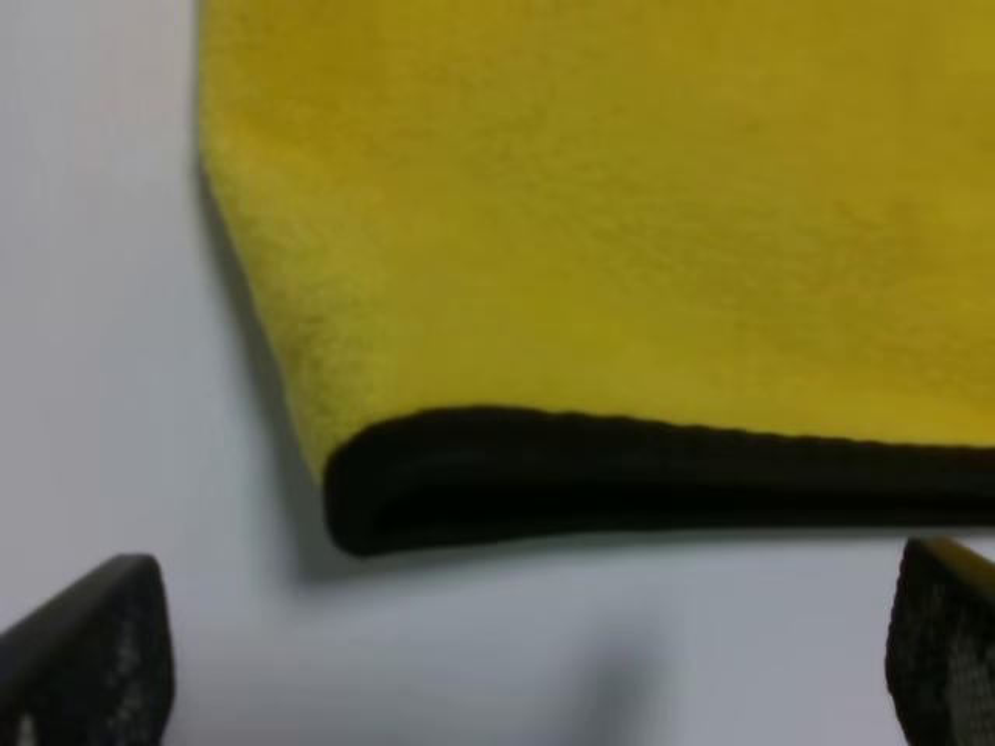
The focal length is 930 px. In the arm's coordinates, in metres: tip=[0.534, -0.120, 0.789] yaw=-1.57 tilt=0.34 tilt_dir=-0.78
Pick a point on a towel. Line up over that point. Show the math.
Towel: pixel (653, 474)
Spot straight below the gripper: (481, 550)
Gap right in the picture ≈ 0.025 m
Gap up in the picture ≈ 0.012 m
Picture right, in the arm's axes = (cos(yaw), sin(yaw)) = (cos(-1.57), sin(-1.57)) = (0.001, -1.000)
Picture up, in the arm's axes = (-sin(yaw), cos(yaw)) = (1.000, 0.001)
Move = gap right × picture right + gap up × picture up = 0.025 × (0.001, -1.000) + 0.012 × (1.000, 0.001) = (0.012, -0.025) m
Goal = tip + move = (0.534, -0.120) + (0.012, -0.025) = (0.546, -0.145) m
Length of the move = √(0.012² + (-0.025)²) = 0.028 m
Lined up already (within 0.02 m)? 0.028 ≥ 0.02, so no
